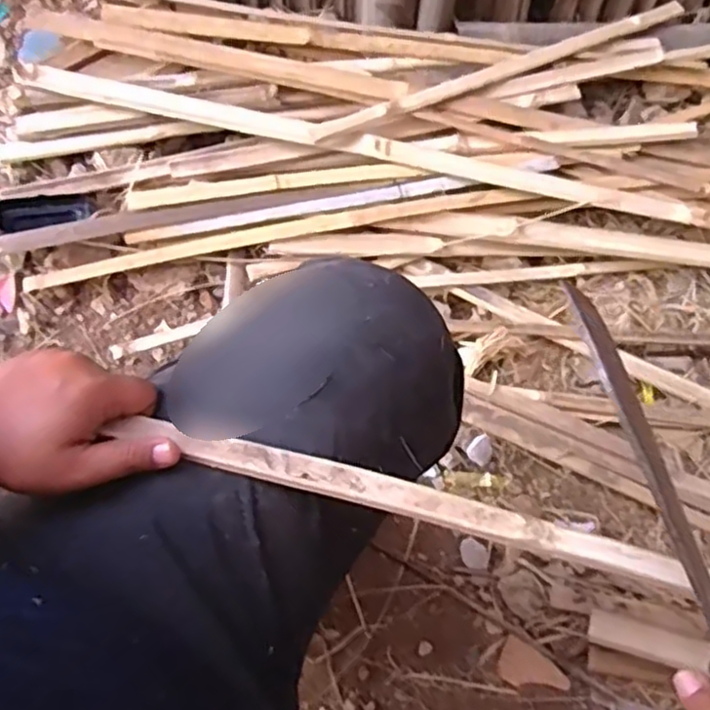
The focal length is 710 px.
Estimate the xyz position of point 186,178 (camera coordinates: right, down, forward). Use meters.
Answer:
(-0.211, -0.221, 0.891)

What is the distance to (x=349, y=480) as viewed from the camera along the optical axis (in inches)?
16.99

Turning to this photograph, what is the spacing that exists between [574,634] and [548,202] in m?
0.513

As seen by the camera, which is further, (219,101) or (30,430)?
(219,101)

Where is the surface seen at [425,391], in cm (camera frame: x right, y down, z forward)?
(5.0, 2.6, 49.8)

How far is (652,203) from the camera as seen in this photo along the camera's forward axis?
34.82 inches

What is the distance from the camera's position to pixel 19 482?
421mm

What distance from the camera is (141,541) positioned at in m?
0.435

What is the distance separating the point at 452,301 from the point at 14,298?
1.845ft

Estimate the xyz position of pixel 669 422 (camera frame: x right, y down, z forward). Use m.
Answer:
(0.382, 0.082, 0.862)

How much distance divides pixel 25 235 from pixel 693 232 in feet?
2.815

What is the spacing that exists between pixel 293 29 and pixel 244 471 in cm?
72.9

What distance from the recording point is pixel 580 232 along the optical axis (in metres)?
0.907

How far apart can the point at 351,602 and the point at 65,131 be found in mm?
677

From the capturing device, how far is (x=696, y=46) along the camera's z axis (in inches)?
38.74

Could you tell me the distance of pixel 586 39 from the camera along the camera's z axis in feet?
3.158

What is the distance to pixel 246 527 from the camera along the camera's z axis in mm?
446

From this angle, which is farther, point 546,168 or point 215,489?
point 546,168

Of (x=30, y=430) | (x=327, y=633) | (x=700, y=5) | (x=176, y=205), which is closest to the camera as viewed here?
(x=30, y=430)

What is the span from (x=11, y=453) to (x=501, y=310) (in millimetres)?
624

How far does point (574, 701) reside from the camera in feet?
2.513

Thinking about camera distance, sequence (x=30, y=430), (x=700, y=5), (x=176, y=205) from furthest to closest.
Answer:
1. (x=700, y=5)
2. (x=176, y=205)
3. (x=30, y=430)

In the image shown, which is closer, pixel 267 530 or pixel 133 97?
pixel 267 530
